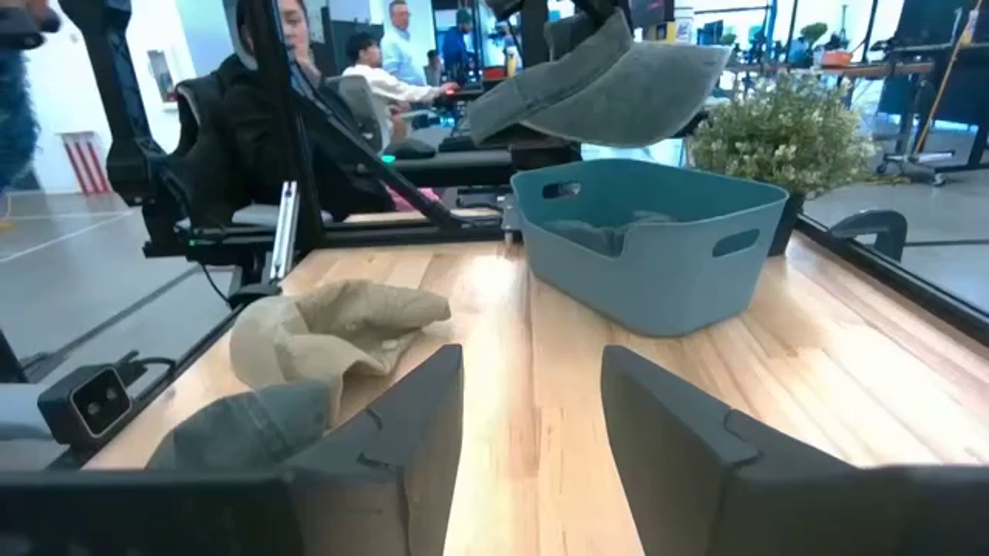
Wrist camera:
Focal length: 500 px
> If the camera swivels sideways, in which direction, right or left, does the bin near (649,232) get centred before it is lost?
right
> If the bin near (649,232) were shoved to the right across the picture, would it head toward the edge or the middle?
the edge
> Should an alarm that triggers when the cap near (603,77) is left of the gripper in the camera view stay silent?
yes
